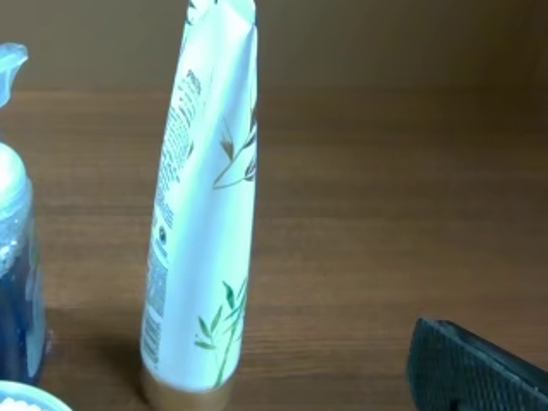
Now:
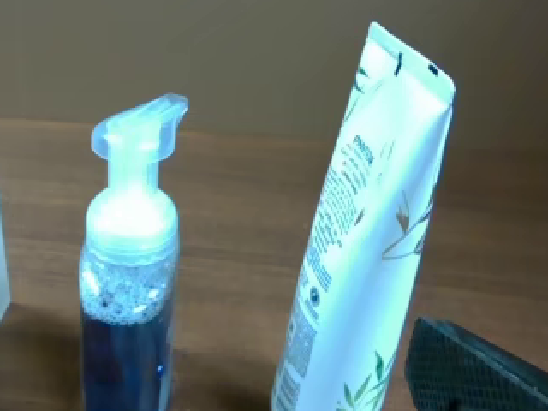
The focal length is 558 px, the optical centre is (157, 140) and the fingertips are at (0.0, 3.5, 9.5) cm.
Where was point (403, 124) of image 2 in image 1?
[221, 50]
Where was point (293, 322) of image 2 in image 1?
[149, 264]
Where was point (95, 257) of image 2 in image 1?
out of view
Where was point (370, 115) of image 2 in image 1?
[198, 47]
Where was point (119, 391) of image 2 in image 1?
out of view
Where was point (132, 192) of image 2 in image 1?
out of view
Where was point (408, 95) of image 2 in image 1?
[224, 20]
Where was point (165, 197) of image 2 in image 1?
[8, 150]
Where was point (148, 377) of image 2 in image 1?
[11, 338]
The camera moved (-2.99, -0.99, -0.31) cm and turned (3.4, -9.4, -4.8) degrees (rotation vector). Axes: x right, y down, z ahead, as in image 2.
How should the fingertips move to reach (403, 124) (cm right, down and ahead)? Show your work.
Same point in image 1: (221, 50)
Lens distortion: small
With the camera's turn undone = (221, 50) rotated by (-3.4, 9.4, 4.8) degrees = (322, 91)
Shift in x = 322 - 403 = -81 px
Pixels from centre = 322 - 157 = 165 px
Depth = (focal length · move right - pixels from centre · move ahead) / shift = (558 · (-2.99) - 165 · (-0.31)) / (-81) = (-1668.42 - (-51.15)) / (-81) = -1617.27 / (-81) = 20.0 cm
Right of the camera = (x - centre x) · depth / focal length = (403 - 157) · 20.0 / 558 = 8.8 cm
Down from the camera = (y - centre y) · depth / focal length = (124 - 140) · 20.0 / 558 = -0.6 cm
Offset = (right, down, depth) - fingertips = (8.8, -0.6, 20.0) - (0.0, 3.5, 9.5) = (8.8, -4.1, 10.5) cm
Is that point where the fingertips would close? no
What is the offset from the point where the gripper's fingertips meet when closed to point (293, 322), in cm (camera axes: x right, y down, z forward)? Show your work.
Same point in image 1: (149, 264)
Lens distortion: small
With the camera's turn undone = (149, 264) rotated by (-3.4, 9.4, 4.8) degrees = (230, 303)
Shift in x = 230 - 293 = -63 px
Pixels from centre = 230 - 157 = 73 px
Depth = (focal length · move right - pixels from centre · move ahead) / shift = (558 · (-2.99) - 73 · (-0.31)) / (-63) = (-1668.42 - (-22.63)) / (-63) = -1645.79 / (-63) = 26.1 cm
Right of the camera = (x - centre x) · depth / focal length = (293 - 157) · 26.1 / 558 = 6.4 cm
Down from the camera = (y - centre y) · depth / focal length = (322 - 140) · 26.1 / 558 = 8.5 cm
Offset = (right, down, depth) - fingertips = (6.4, 8.5, 26.1) - (0.0, 3.5, 9.5) = (6.4, 5.0, 16.6) cm
Is that point where the fingertips would close? no
